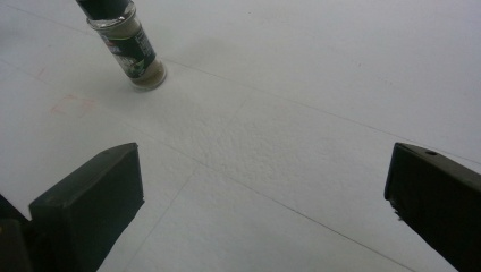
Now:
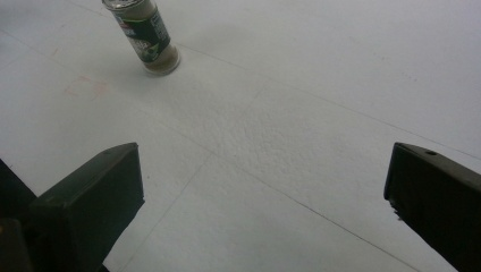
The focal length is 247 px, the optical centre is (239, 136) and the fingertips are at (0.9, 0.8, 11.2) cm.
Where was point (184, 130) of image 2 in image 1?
[172, 143]
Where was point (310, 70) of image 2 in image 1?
[292, 79]
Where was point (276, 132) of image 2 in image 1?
[261, 139]
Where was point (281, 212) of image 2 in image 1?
[270, 217]
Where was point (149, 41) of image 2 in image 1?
[135, 57]
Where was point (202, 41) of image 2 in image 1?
[187, 55]
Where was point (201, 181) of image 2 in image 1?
[190, 192]
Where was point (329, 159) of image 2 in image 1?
[314, 163]
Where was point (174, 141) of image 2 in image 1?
[162, 153]
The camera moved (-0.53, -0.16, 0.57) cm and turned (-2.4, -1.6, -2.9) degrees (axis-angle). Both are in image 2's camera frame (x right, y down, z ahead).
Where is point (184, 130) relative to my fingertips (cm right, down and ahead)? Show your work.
Match in image 1: (172, 143)
Lens distortion: small
Without the rotation = (172, 143) rotated by (2.4, 1.6, 2.9) degrees = (179, 129)
Parallax in x = 179 - 184 = -5 px, too small to triangulate
Depth by eye ~ 21.7 cm
Right of the camera = (x - centre x) * depth / focal length = (184 - 239) * 21.7 / 247 = -4.8 cm
Down from the camera = (y - centre y) * depth / focal length = (130 - 136) * 21.7 / 247 = -0.5 cm
From the fingertips = (right, down, depth) - fingertips = (-4.8, -0.5, 21.7) - (0.9, 0.8, 11.2) = (-5.7, -1.3, 10.5) cm
Between the fingers? no
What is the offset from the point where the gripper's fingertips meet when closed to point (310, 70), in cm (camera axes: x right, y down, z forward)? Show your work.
Match in image 1: (292, 79)
Lens distortion: small
Without the rotation = (292, 79) rotated by (2.4, 1.6, 2.9) degrees = (303, 71)
Parallax in x = 303 - 310 = -7 px, too small to triangulate
Depth by eye ~ 23.5 cm
Right of the camera = (x - centre x) * depth / focal length = (310 - 239) * 23.5 / 247 = 6.8 cm
Down from the camera = (y - centre y) * depth / focal length = (70 - 136) * 23.5 / 247 = -6.3 cm
From the fingertips = (right, down, depth) - fingertips = (6.8, -6.3, 23.5) - (0.9, 0.8, 11.2) = (5.9, -7.1, 12.3) cm
Between the fingers? no
